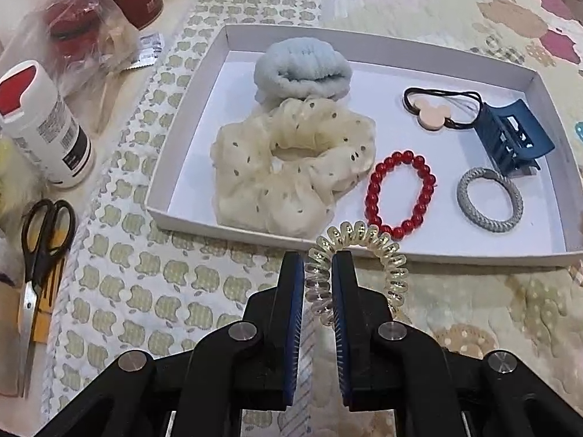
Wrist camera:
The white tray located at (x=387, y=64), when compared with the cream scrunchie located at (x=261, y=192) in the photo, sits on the right.
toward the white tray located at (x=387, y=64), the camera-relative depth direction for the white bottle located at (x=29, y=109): farther
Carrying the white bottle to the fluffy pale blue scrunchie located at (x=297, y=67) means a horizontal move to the right in the frame.
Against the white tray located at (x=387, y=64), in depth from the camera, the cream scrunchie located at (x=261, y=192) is closer.
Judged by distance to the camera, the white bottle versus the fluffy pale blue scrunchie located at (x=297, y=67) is closer.
